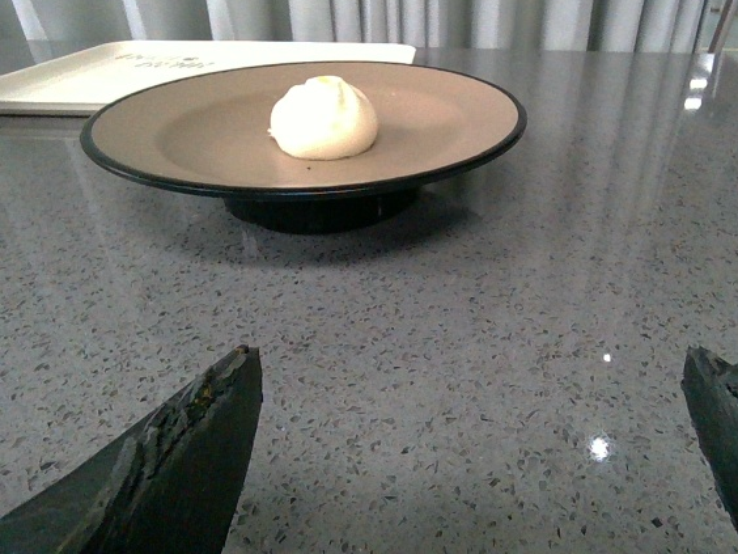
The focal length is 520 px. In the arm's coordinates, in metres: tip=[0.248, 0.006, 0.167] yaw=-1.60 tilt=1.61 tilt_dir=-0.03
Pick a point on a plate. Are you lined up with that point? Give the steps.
Plate: pixel (190, 135)
Going straight down, the gripper lands at: (458, 540)
Offset right in the picture: about -0.139 m
Offset up in the picture: about 0.211 m
Picture right, in the arm's axes = (cos(yaw), sin(yaw)) = (cos(-1.60), sin(-1.60)) = (-0.029, -1.000)
Picture up, in the arm's axes = (-sin(yaw), cos(yaw)) = (1.000, -0.029)
Move = offset right * picture right + offset up * picture up = -0.139 * (-0.029, -1.000) + 0.211 * (1.000, -0.029) = (0.215, 0.133) m
Goal = tip + move = (0.248, 0.006) + (0.215, 0.133) = (0.463, 0.139) m
Distance to move = sqrt(0.215^2 + 0.133^2) = 0.253 m
Lined up (within 0.02 m)? 0.253 >= 0.02, so no
